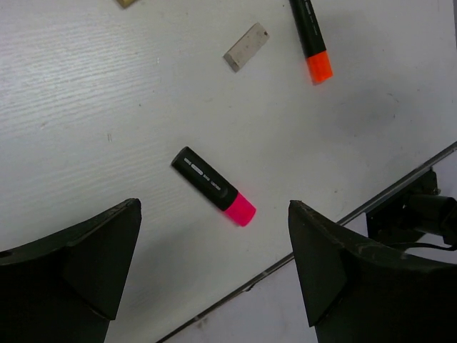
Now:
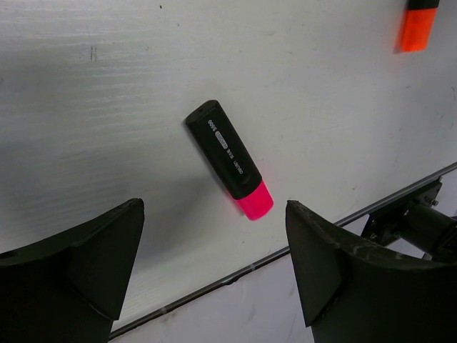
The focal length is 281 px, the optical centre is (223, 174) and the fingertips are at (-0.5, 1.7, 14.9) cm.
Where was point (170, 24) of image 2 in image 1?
[147, 112]
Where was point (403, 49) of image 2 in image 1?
[318, 81]
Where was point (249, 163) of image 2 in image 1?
[222, 181]
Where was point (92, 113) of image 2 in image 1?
[114, 170]
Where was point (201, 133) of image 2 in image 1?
[182, 168]
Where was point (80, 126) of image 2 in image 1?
[108, 179]
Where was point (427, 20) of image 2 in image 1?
[323, 58]
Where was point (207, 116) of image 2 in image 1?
[182, 156]
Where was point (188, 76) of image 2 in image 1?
[166, 137]
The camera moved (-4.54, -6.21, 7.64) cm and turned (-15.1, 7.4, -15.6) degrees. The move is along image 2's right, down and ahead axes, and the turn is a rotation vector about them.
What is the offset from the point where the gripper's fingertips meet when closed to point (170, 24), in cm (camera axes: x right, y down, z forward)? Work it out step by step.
Same point in image 1: (147, 112)
Lens distortion: small
Corrected for the turn = (147, 112) rotated by (15.1, -7.4, 15.6) degrees = (130, -4)
Parallax in x = 130 − 170 = -40 px
Pixels from centre = 130 − 223 = -93 px
Depth = (focal length × move right − pixels from centre × move ahead) ÷ parallax = (281 × (-4.54) − (-93) × 7.64) ÷ (-40) = (-1275.74 − (-710.52)) ÷ (-40) = -565.22 ÷ (-40) = 14.1 cm
Right of the camera = (x − centre x) × depth ÷ focal length = (170 − 223) × 14.1 ÷ 281 = -2.7 cm
Down from the camera = (y − centre y) × depth ÷ focal length = (24 − 174) × 14.1 ÷ 281 = -7.5 cm
From the fingertips = (right, down, depth) − fingertips = (-2.7, -7.5, 14.1) − (-0.5, 1.7, 14.9) = (-2.2, -9.2, -0.8) cm
Between the fingers? no
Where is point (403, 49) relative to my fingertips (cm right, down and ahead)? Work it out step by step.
Same point in image 1: (318, 81)
Lens distortion: small
Corrected for the turn = (318, 81) rotated by (15.1, -7.4, 15.6) degrees = (321, 24)
Parallax in x = 321 − 403 = -82 px
Pixels from centre = 321 − 223 = 98 px
Depth = (focal length × move right − pixels from centre × move ahead) ÷ parallax = (281 × (-4.54) − 98 × 7.64) ÷ (-82) = (-1275.74 − 748.72) ÷ (-82) = -2024.46 ÷ (-82) = 24.7 cm
Right of the camera ≈ 16.1 cm
Down from the camera ≈ -11.1 cm
From the fingertips = (right, down, depth) − fingertips = (16.1, -11.1, 24.7) − (-0.5, 1.7, 14.9) = (16.6, -12.8, 9.8) cm
Between the fingers? no
